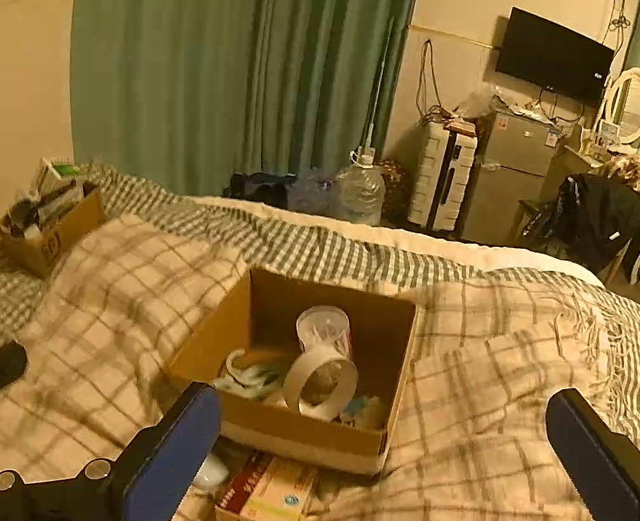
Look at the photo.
Q1. what is distance between the spot at pixel (x=487, y=81) and the black jacket at (x=601, y=217)
(in metres)
A1. 1.25 m

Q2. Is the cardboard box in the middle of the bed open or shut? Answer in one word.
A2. Open

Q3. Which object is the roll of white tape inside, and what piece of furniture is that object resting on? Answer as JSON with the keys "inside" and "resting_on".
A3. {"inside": "cardboard box", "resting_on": "bed"}

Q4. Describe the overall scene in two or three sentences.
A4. A bed with rumpled plaid and checked covers fills the foreground, holding cardboard boxes of odds and ends, with dark gripper jaws at the edges of the view. Behind it are long green curtains, a large clear bottle, a pale suitcase and a small grey fridge. A dark flat screen hangs on the wall above the fridge.

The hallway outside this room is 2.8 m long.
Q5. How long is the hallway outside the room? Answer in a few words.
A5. 2.8 m long

